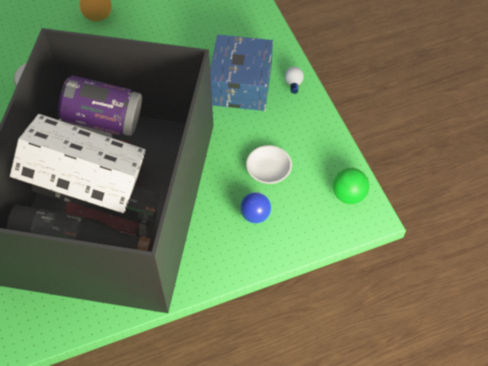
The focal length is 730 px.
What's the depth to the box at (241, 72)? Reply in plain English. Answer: Roughly 1.41m from the viewpoint.
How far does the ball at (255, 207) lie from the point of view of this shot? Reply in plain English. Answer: Depth: 1.28m.
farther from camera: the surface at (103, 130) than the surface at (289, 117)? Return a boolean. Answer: False
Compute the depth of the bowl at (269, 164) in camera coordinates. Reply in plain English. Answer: Its depth is about 1.39m.
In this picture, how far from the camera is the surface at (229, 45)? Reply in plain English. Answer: I'd estimate 1.45m.
